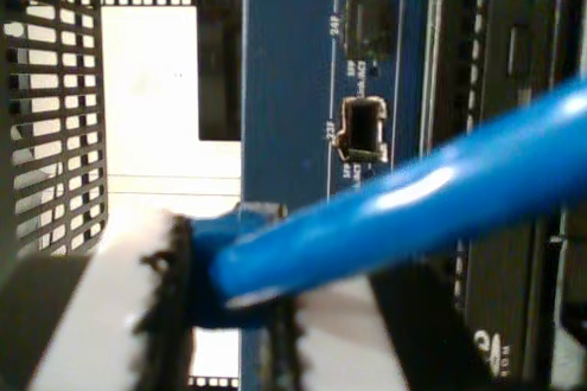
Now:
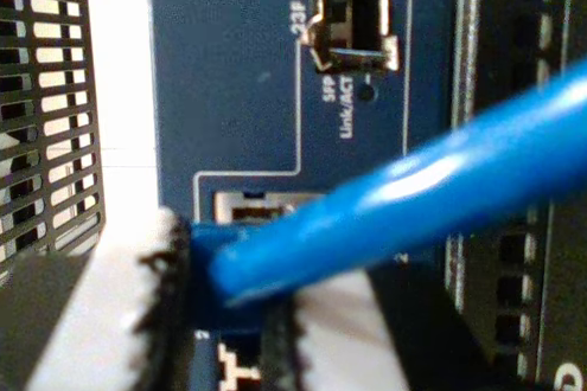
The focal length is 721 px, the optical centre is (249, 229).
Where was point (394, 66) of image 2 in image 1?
[384, 160]
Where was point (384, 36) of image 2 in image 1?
[380, 143]
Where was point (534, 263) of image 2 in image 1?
[461, 274]
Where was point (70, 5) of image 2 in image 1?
[86, 56]
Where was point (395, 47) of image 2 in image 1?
[385, 150]
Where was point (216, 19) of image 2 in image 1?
[282, 129]
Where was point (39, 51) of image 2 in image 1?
[66, 98]
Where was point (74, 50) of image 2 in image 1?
[88, 95]
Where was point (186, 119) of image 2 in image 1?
[261, 185]
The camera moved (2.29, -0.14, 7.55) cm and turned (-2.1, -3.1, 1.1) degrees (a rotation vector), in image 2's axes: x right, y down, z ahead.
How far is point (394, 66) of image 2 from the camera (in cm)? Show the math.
Same point in image 1: (384, 160)
Lens distortion: small
Corrected for the turn = (384, 160) rotated by (2.1, 3.1, -1.1) degrees = (424, 129)
Shift in y = 129 - 66 = 63 px
Pixels from centre = 129 - 229 = -100 px
Depth = (focal length · move down - pixels from centre · move ahead) / shift = (721 · (-0.14) - (-100) · 7.55) / 63 = (-100.94 - (-755)) / 63 = 654.06 / 63 = 10.4 cm
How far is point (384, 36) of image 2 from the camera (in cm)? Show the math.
Same point in image 1: (380, 143)
Lens distortion: small
Corrected for the turn = (380, 143) rotated by (2.1, 3.1, -1.1) degrees = (420, 112)
Shift in y = 112 - 36 = 76 px
Pixels from centre = 112 - 229 = -117 px
Depth = (focal length · move down - pixels from centre · move ahead) / shift = (721 · (-0.14) - (-117) · 7.55) / 76 = (-100.94 - (-883.35)) / 76 = 782.41 / 76 = 10.3 cm
